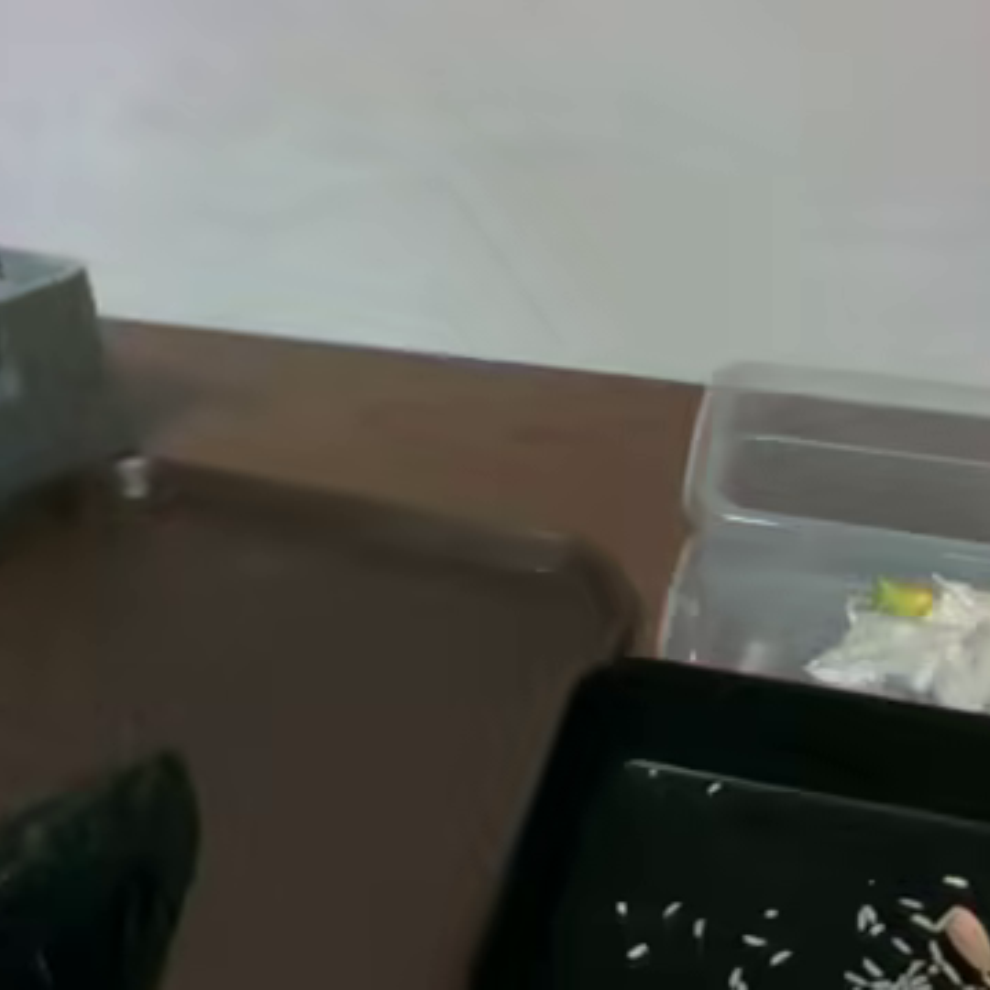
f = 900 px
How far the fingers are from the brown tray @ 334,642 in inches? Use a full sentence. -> Distance from the claw tips to the brown tray @ 334,642 is estimated at 11.6 inches.
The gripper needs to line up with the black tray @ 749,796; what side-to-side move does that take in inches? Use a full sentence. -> The horizontal offset in the image from the tool tip to the black tray @ 749,796 is 1.8 inches right.
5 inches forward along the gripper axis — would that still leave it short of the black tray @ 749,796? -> yes
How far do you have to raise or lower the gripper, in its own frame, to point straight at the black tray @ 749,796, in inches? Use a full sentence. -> For the arm to point straight at the black tray @ 749,796, its up/down shift in the gripper's own frame is 6.1 inches down.
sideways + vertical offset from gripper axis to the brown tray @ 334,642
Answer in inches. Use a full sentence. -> The alignment correction needed for the brown tray @ 334,642 in the gripper's frame is 4.6 inches left and 5.4 inches down.
